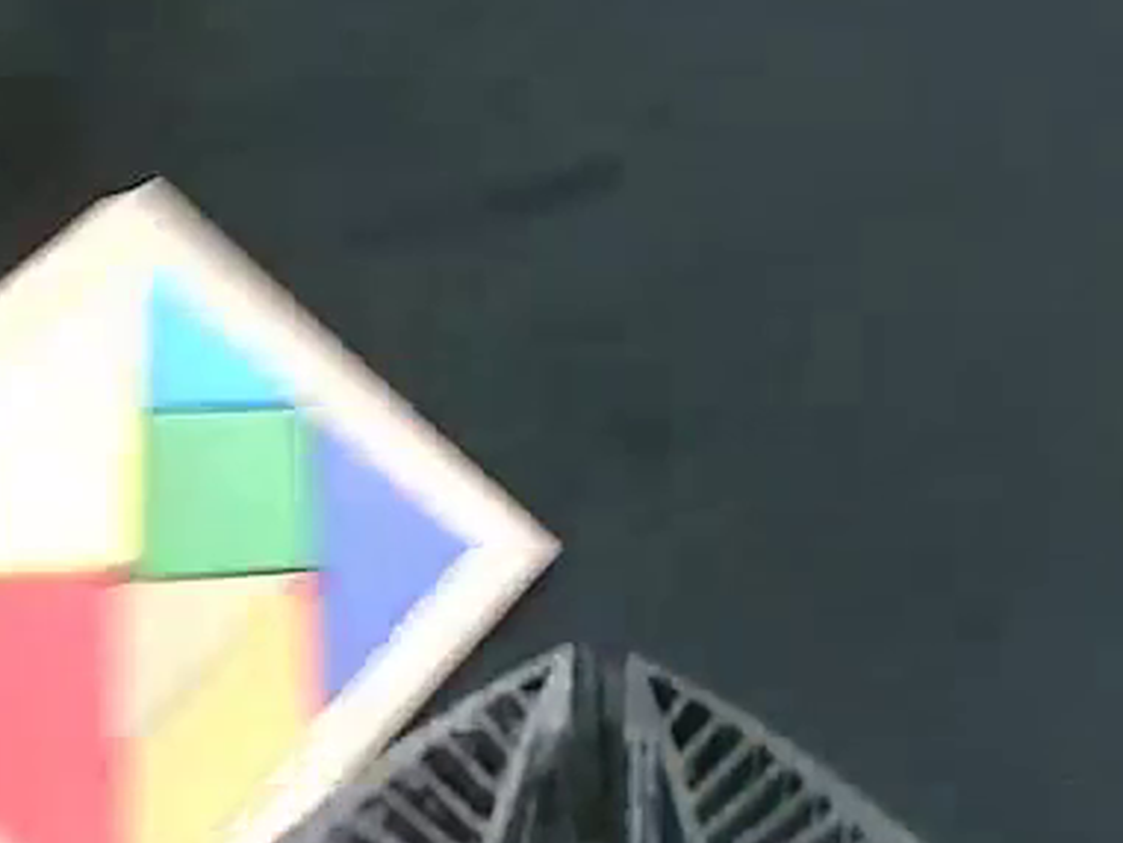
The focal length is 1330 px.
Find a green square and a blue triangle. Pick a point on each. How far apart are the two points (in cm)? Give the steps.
Green square: at (225, 473), depth: about 27.7 cm
Blue triangle: at (198, 366), depth: about 28.0 cm
Difference across the image: about 2.3 cm
Depth difference = 28.0 - 27.7 = 0.3 cm
Distance = sqrt(difference across the image^2 + depth difference^2) = sqrt(2.3^2 + 0.3^2) = 2.3 cm
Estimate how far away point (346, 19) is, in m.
0.309
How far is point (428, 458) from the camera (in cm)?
29.3
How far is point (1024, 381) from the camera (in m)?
0.351
